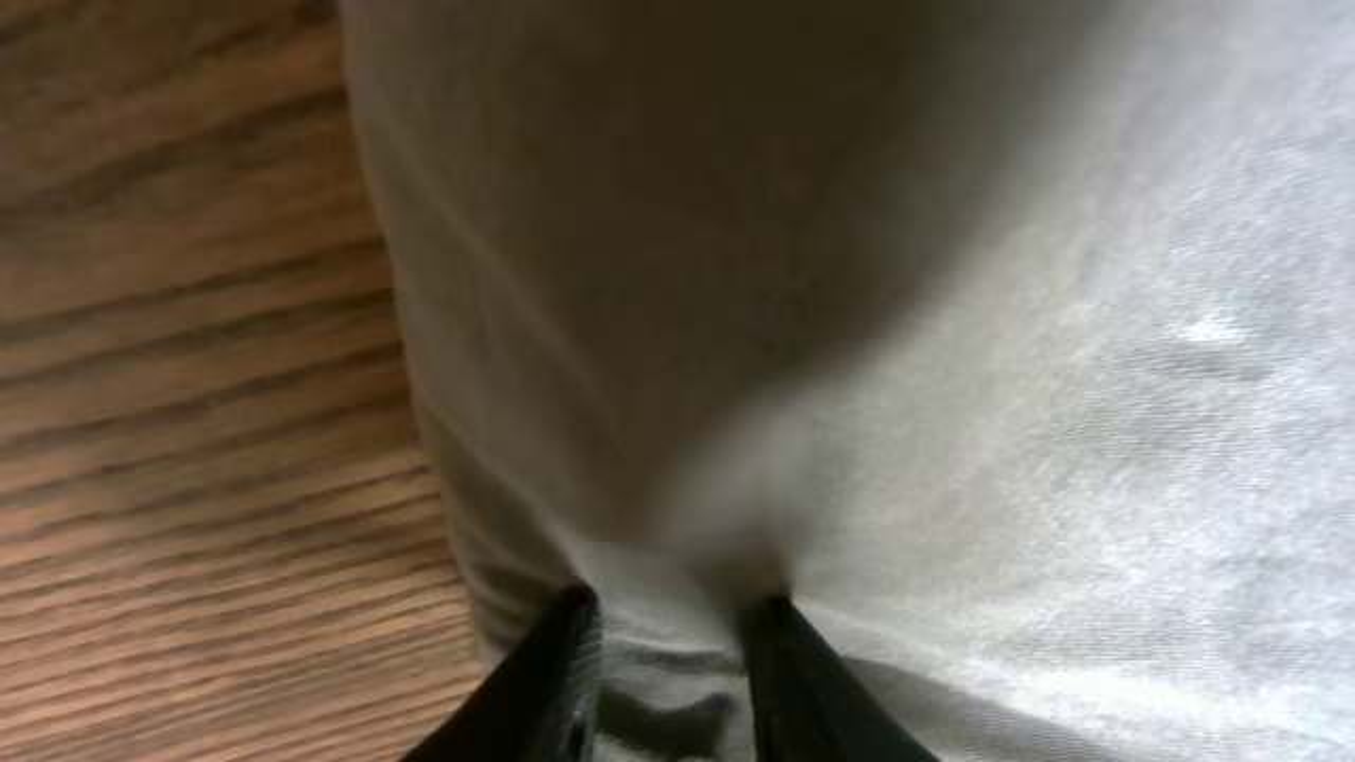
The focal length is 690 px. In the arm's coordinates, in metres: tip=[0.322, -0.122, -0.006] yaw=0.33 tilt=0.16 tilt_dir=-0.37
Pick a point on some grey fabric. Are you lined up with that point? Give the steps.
Grey fabric: pixel (877, 267)
Going straight down, the gripper lands at: (671, 615)
Offset right in the picture ≈ 0.022 m
Offset up in the picture ≈ 0.052 m
Picture right, in the arm's axes = (cos(yaw), sin(yaw)) = (cos(0.33), sin(0.33)) = (0.946, 0.324)
Picture up, in the arm's axes = (-sin(yaw), cos(yaw)) = (-0.324, 0.946)
Move = offset right × picture right + offset up × picture up = 0.022 × (0.946, 0.324) + 0.052 × (-0.324, 0.946) = (0.004, 0.056) m
Target = tip + move = (0.322, -0.122) + (0.004, 0.056) = (0.326, -0.066) m
Length of the move = √(0.004² + 0.056²) = 0.056 m
Lined up (within 0.02 m)? 0.056 ≥ 0.02, so no
